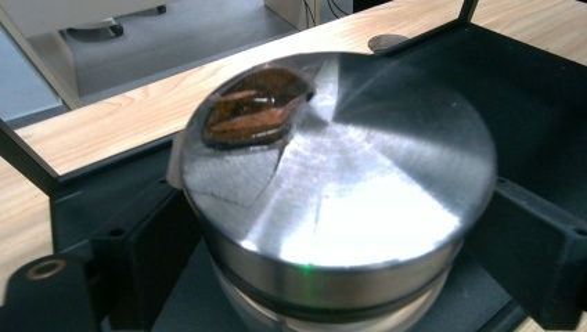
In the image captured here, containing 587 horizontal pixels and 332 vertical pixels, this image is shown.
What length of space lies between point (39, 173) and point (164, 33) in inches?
71.09

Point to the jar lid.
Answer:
(339, 187)

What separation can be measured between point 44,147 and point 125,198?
0.10m

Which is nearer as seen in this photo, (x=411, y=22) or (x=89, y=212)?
(x=89, y=212)

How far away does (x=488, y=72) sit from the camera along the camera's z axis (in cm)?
23.3

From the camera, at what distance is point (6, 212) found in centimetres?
17.5

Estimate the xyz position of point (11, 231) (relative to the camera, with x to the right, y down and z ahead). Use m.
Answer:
(-0.156, 0.036, 0.165)

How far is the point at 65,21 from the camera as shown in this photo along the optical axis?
1115mm

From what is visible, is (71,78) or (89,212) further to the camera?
(71,78)

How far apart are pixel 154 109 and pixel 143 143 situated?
3.7cm

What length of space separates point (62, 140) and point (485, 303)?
0.27m

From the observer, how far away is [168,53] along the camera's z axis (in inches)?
61.09

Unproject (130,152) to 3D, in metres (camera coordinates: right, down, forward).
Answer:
(-0.102, -0.009, 0.187)

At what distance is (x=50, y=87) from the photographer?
116.0cm

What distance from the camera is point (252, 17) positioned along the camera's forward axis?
1799mm

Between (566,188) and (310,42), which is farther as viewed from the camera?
(310,42)

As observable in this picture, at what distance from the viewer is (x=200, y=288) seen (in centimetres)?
12.8

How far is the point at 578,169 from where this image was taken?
16.5cm
